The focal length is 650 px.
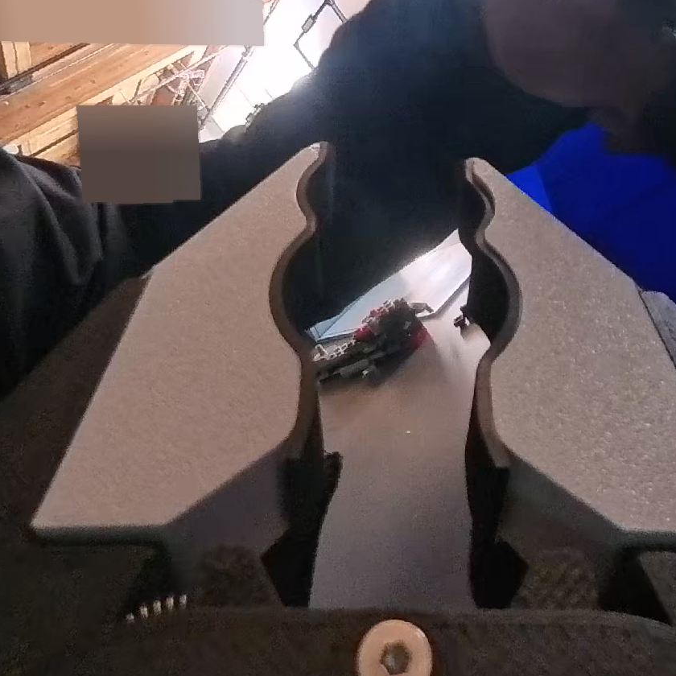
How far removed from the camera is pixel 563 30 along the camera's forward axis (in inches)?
7.14

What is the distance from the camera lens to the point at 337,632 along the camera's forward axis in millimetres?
58

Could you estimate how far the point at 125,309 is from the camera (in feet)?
0.305

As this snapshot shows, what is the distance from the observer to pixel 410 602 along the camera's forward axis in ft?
0.822

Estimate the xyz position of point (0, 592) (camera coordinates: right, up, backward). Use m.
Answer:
(-0.029, -0.021, -0.066)

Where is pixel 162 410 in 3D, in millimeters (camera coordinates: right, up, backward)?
(-20, -7, -80)

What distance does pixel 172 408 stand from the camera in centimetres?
8.0

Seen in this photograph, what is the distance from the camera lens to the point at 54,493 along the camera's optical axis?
0.239 ft

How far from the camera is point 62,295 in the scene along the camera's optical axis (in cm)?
35.1

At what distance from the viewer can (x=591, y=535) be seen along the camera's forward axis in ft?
0.221

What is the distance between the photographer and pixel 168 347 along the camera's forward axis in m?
0.087
